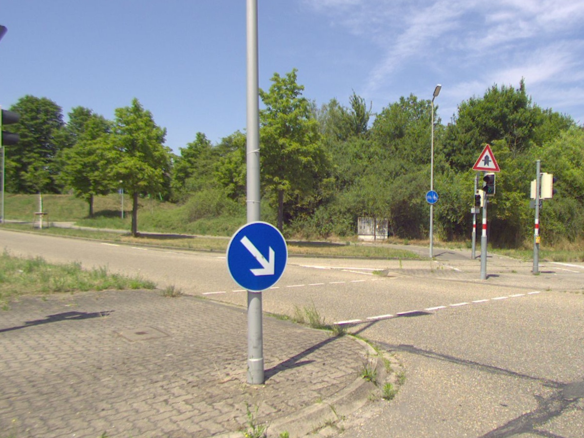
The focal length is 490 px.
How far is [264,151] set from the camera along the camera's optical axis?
82.2ft

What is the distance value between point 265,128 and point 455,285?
1519cm

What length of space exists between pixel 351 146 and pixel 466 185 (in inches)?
455

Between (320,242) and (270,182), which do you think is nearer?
(270,182)

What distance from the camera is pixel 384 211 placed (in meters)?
30.7

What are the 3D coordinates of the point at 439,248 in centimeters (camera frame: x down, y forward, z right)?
(166, 2749, 856)

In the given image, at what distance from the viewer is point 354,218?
32756mm

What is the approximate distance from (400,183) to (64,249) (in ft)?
60.9

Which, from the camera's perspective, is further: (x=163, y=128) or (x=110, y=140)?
(x=163, y=128)

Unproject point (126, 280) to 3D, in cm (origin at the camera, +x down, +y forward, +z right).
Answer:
(136, 1154, -374)

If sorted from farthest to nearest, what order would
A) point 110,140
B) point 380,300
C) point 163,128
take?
point 163,128 > point 110,140 > point 380,300

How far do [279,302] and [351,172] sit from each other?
27.6 m

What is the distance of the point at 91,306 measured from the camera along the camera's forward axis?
356 inches

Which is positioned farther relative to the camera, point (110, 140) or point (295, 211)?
point (295, 211)

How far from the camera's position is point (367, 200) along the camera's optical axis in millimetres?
31037

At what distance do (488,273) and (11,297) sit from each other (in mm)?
12802

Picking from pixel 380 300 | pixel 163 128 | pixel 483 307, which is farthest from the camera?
pixel 163 128

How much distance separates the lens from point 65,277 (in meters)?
12.1

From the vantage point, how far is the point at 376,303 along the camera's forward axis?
936 cm

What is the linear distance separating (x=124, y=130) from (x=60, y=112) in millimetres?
48457

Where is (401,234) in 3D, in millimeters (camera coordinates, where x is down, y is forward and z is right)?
(951, 30549, 7078)

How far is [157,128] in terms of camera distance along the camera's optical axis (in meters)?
62.2

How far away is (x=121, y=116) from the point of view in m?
30.0
